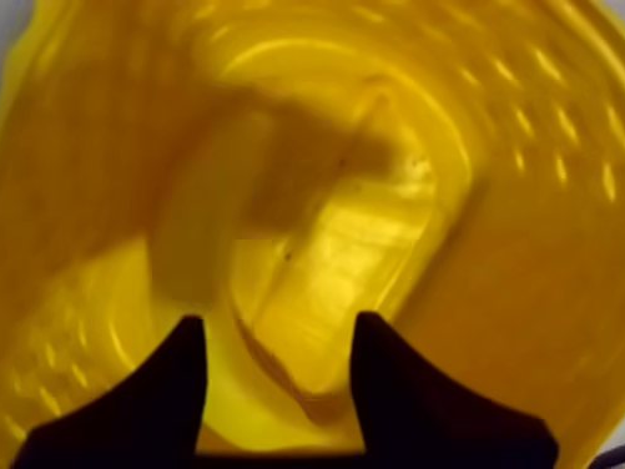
> Report the depth value at pixel (377,36). Answer in mm. Format: JSON
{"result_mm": 177}
> Report the depth value at pixel (216,87). Answer in mm. Format: JSON
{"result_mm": 184}
> Report the depth value at pixel (414,135). Answer in mm. Format: JSON
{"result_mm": 193}
> Report the depth value at pixel (401,59). Answer in mm. Format: JSON
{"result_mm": 187}
> Report the depth value at pixel (394,222). Answer in mm. Format: JSON
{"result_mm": 199}
> Report the depth value at pixel (297,95). Answer in mm. Format: JSON
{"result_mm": 186}
> What is the distance between the camera and pixel (458,169) (mm)? Format: JSON
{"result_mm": 204}
